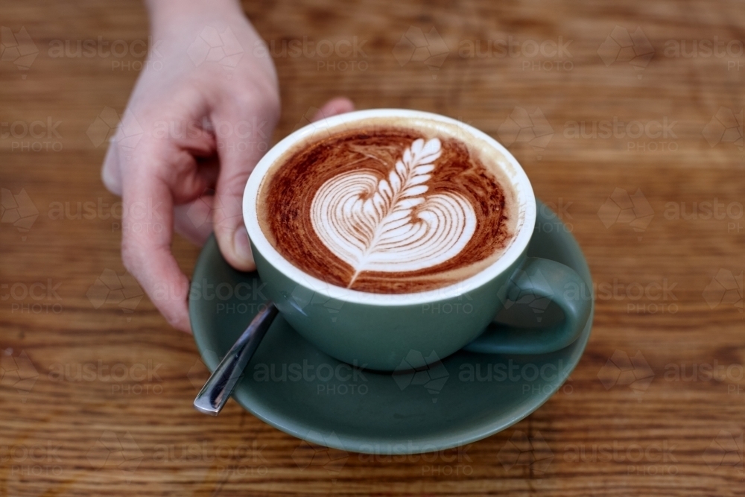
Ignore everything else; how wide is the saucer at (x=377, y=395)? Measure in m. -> 0.124
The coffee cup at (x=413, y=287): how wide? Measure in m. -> 0.090
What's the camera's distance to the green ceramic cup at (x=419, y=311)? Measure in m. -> 0.309
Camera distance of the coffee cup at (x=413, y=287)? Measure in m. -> 0.318
